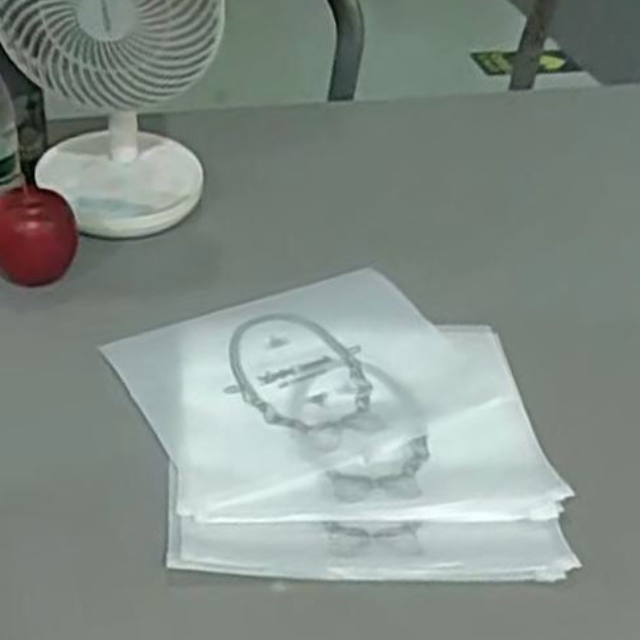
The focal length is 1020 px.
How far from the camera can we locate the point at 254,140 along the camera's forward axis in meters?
0.964

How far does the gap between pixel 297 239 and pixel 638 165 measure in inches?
13.82

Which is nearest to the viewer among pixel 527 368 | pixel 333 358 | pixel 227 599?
pixel 227 599

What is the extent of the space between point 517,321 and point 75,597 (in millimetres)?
703

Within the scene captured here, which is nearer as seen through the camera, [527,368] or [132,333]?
[132,333]

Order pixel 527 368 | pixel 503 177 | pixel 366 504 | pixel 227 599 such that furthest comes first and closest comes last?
pixel 527 368
pixel 503 177
pixel 366 504
pixel 227 599

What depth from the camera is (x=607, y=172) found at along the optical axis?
106.6 cm

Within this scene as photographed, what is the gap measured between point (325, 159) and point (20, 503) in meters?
0.529

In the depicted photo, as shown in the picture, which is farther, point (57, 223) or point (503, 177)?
point (503, 177)

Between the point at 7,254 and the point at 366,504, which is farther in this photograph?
the point at 7,254

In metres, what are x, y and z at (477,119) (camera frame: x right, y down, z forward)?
(0.154, -0.198, 1.036)

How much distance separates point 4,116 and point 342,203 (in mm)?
393

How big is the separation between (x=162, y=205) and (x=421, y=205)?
0.346 meters

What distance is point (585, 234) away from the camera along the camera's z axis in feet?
3.579

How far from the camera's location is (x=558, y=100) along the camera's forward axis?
1.071 meters

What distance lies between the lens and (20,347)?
71.1cm

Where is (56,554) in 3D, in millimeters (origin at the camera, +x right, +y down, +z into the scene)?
(-148, 132, 558)

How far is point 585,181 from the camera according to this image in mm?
1069

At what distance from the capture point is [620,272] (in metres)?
1.127

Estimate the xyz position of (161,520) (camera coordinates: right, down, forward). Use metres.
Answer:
(-0.091, 0.116, 0.577)

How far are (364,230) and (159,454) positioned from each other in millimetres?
477

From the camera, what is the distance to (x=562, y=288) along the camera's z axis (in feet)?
3.677

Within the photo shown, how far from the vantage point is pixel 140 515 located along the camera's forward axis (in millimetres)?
578
